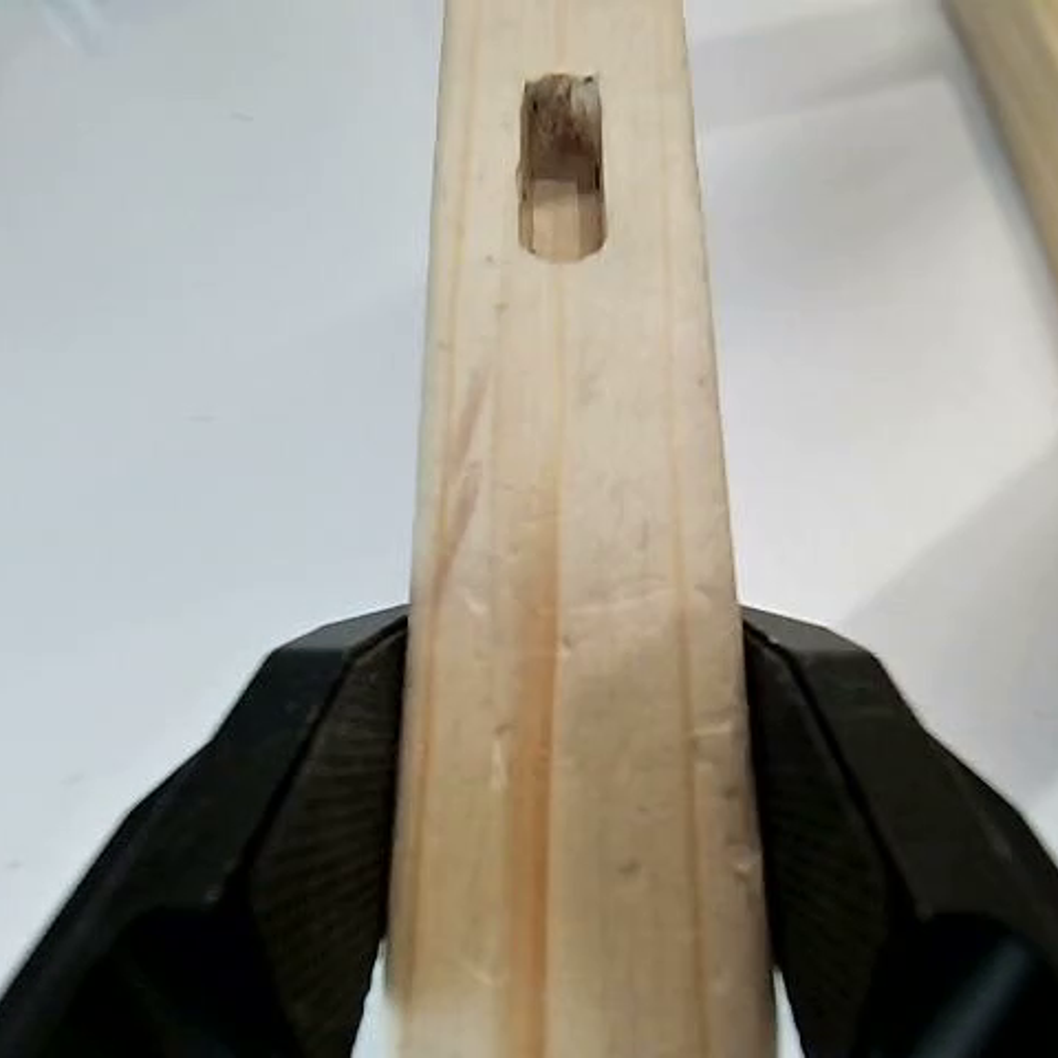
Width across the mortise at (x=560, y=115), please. About 0.013 meters.
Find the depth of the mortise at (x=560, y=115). About 0.108 meters.
